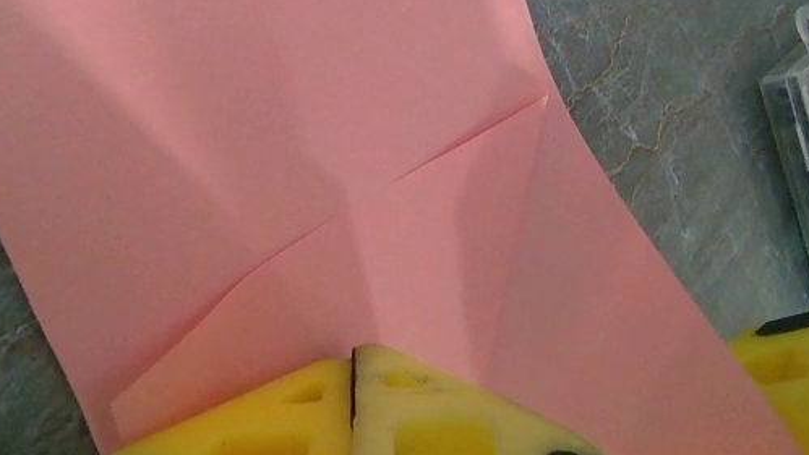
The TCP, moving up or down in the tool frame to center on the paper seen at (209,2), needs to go 52 mm up.
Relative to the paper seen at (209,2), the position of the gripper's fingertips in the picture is lower.
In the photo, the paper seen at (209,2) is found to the left of the gripper.
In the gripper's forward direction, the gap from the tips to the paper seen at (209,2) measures 18 mm.
